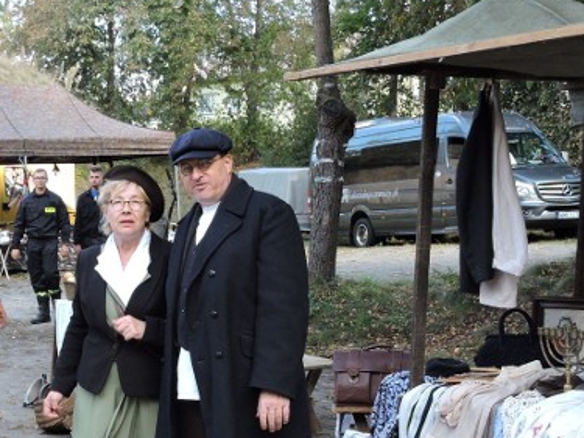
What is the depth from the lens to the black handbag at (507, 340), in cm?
588.7
